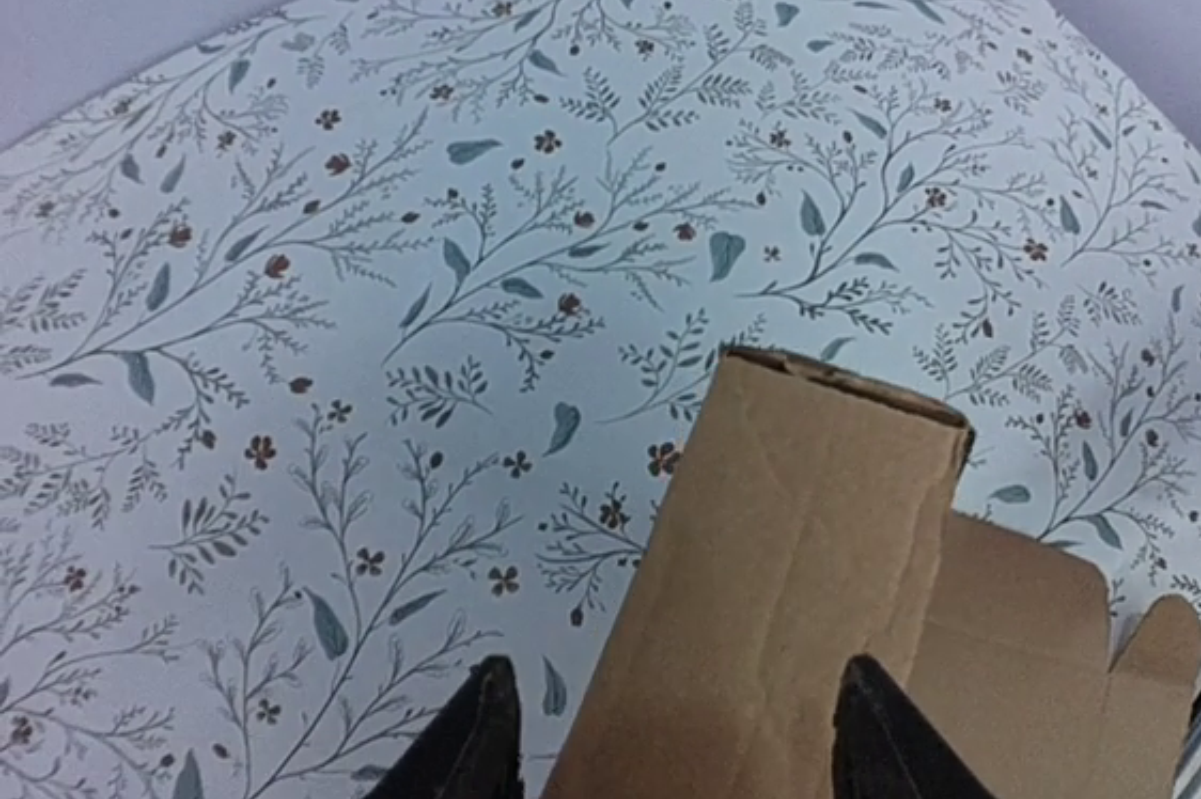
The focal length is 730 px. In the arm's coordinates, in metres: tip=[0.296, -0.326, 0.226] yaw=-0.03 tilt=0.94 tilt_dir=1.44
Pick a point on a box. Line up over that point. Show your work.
Box: at (808, 547)
Spot straight below the gripper: (646, 691)
Gap right in the picture ~ 0.032 m
Gap up in the picture ~ 0.029 m
Picture right, in the arm's axes = (cos(yaw), sin(yaw)) = (cos(-0.03), sin(-0.03)) = (1.000, -0.030)
Picture up, in the arm's axes = (-sin(yaw), cos(yaw)) = (0.030, 1.000)
Move = gap right * picture right + gap up * picture up = 0.032 * (1.000, -0.030) + 0.029 * (0.030, 1.000) = (0.033, 0.028) m
Target = tip + move = (0.296, -0.326) + (0.033, 0.028) = (0.329, -0.298) m
Distance to move = sqrt(0.033**2 + 0.028**2) = 0.043 m
Lined up already (within 0.02 m)? 0.043 >= 0.02, so no
